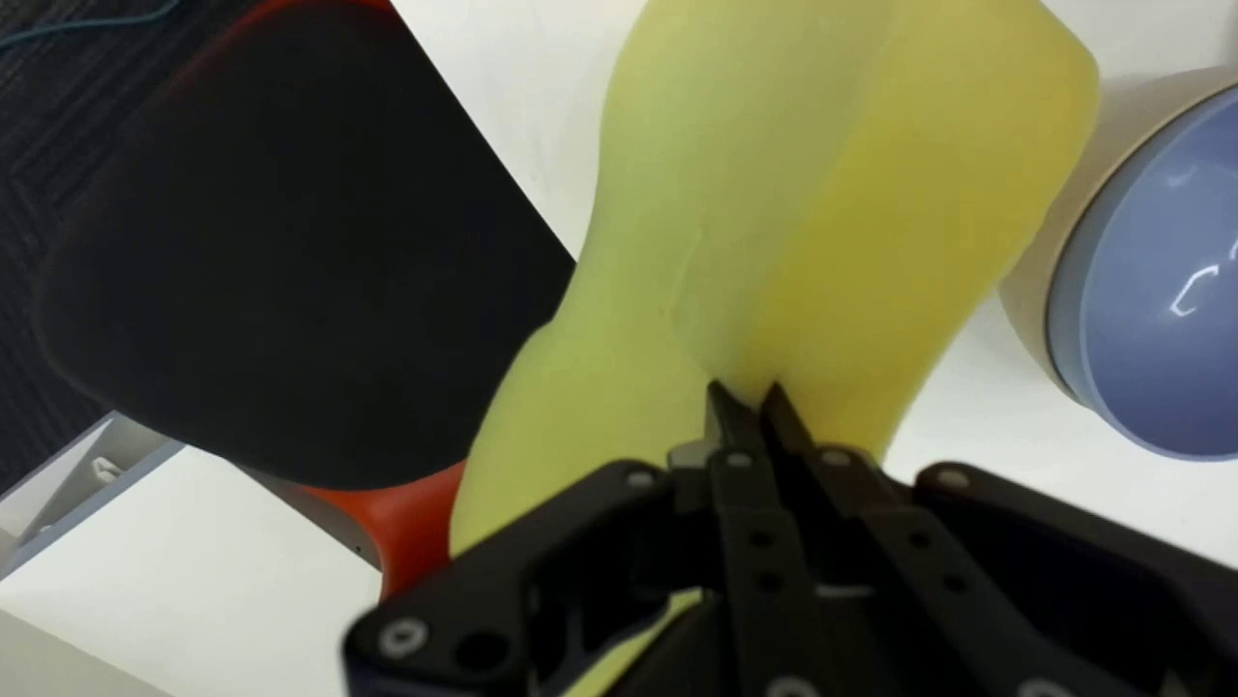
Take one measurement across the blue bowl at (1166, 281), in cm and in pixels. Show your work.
Real size ≈ 12.3 cm
Edge pixels: (1142, 145), (1142, 444)
Size in pixels = 444 − 145 = 299 px
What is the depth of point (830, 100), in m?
0.148
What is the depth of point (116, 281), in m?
0.576
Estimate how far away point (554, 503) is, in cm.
11.3
